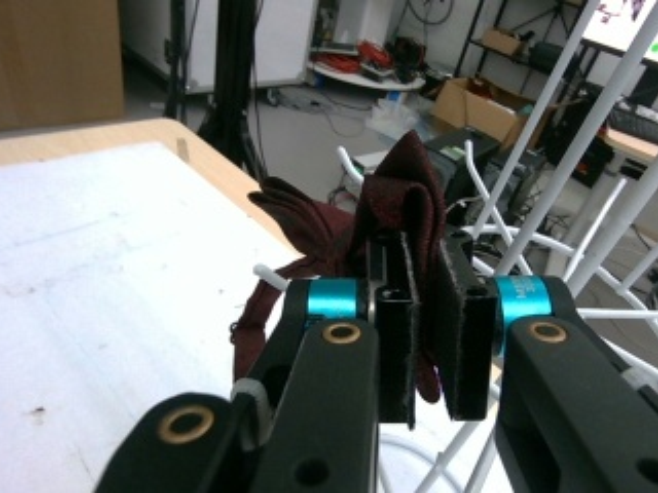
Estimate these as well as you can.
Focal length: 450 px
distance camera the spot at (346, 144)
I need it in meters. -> Estimated at 2.330 m.
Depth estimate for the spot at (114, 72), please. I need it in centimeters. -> The camera is 186.2 cm from the spot at (114, 72).
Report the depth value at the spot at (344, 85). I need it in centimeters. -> It's 305.0 cm away.
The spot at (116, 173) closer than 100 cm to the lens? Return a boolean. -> True
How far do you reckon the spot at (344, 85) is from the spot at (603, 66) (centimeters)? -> roughly 161.7 cm
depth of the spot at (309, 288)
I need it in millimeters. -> About 87 mm.
